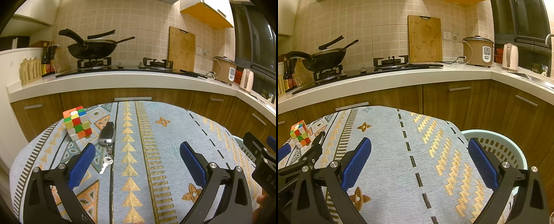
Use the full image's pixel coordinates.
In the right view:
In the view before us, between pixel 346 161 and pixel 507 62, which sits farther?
pixel 507 62

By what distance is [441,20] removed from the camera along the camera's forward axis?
875 millimetres

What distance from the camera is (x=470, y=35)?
0.96 m

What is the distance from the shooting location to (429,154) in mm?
214

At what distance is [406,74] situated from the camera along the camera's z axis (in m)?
0.43

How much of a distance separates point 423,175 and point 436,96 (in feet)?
1.34

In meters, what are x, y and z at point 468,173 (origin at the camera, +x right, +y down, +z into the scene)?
(0.088, 0.106, 0.169)

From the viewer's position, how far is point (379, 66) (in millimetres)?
655

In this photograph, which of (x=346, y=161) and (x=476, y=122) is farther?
(x=476, y=122)

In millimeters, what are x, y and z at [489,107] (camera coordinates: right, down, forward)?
(474, -26, 665)

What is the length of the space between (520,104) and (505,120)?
14.5 cm

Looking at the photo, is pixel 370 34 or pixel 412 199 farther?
pixel 370 34

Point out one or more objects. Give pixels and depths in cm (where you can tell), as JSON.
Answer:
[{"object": "pale green perforated basket", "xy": [499, 148], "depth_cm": 32.8}, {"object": "cube", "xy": [300, 133]}, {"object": "rice cooker", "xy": [478, 52], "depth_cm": 71.4}, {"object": "kettle", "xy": [510, 57], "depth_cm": 66.4}]

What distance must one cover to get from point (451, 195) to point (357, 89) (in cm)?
41.7

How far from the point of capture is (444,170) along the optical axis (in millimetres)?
180

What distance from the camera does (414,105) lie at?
1.694 feet

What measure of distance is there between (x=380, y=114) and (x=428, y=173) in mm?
241

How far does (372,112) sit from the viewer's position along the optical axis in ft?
1.23
